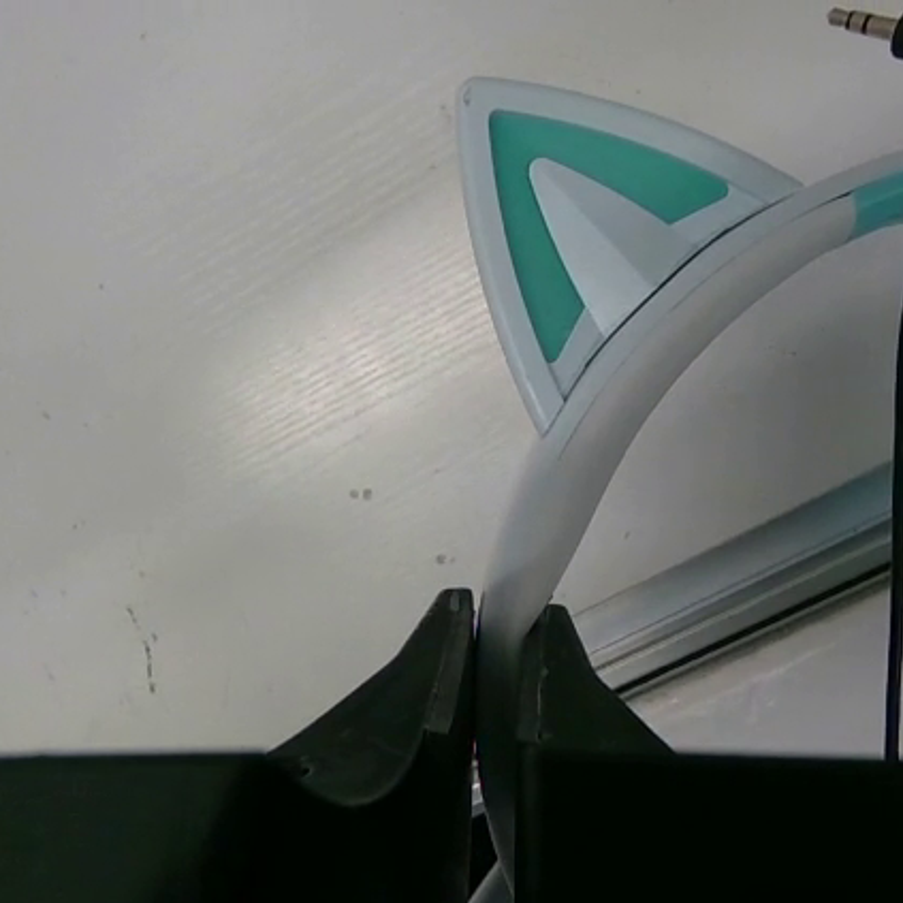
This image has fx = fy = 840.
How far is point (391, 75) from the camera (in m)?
0.289
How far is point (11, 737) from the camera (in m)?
0.379
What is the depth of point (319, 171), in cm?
30.0
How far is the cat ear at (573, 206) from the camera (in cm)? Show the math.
Physical size ≈ 4.1 cm
Edge pixels: (462, 91), (654, 291)
Size in the image = √((654 - 462)² + (291 - 91)²) = 277 px
Distance from the camera = focal length · physical size / size in the image = 840 · 4.1 / 277 = 12.4 cm
